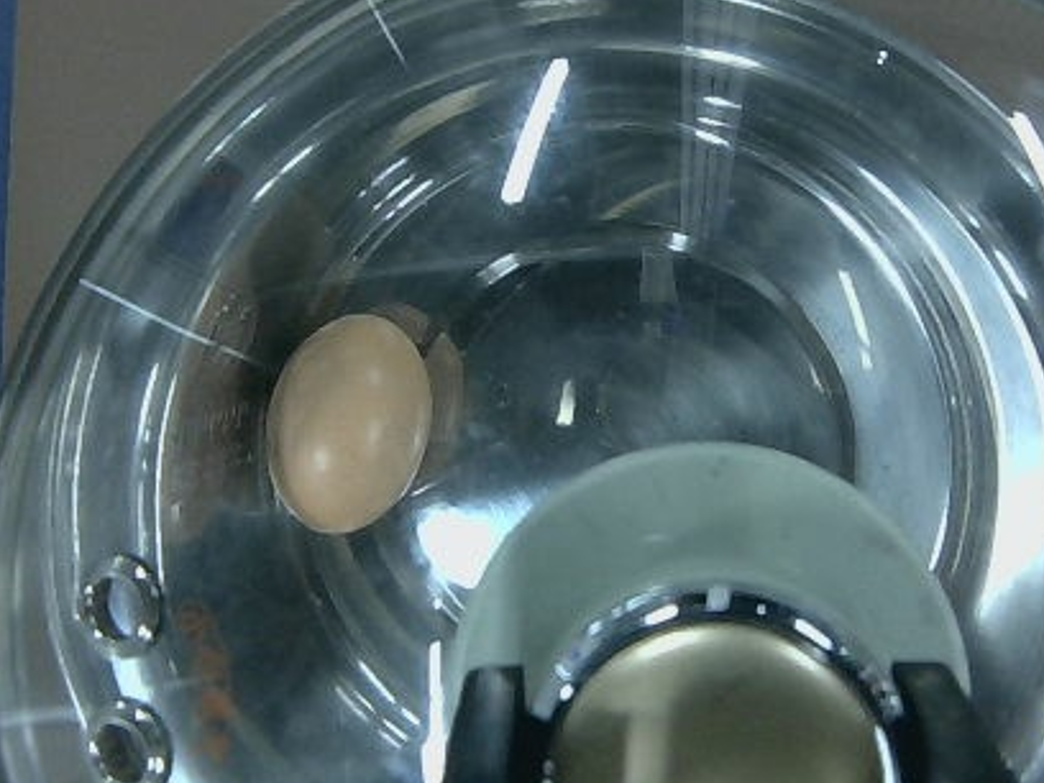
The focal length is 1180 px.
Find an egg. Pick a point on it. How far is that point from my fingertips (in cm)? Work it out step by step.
Where the fingertips would meet: pixel (707, 738), depth ≈ 16.0 cm
Egg: pixel (351, 403), depth ≈ 30.7 cm
Forward = object depth − fingertip depth = 30.7 − 16.0 = 14.7 cm
Right of the fingertips ≈ -8.2 cm
Down from the fingertips ≈ -3.2 cm
Distance = √(forward² + right² + down²) = √(14.7² + (-8.2)² + (-3.2)²) = 17.1 cm
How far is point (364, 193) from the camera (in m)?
0.28
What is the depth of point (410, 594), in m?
0.33
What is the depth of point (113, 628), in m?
0.24
